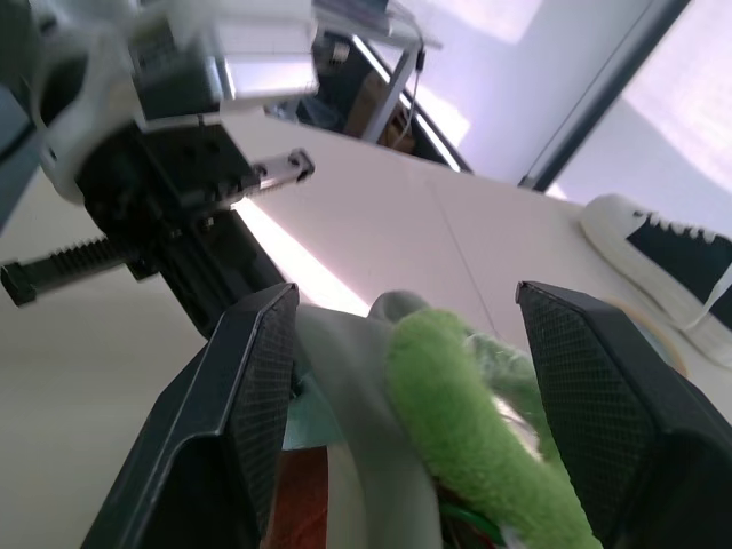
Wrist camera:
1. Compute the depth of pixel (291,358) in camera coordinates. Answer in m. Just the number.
0.101
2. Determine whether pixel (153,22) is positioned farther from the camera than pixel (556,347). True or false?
True
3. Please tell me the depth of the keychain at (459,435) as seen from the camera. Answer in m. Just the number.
0.112
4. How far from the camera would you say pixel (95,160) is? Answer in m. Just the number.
0.144
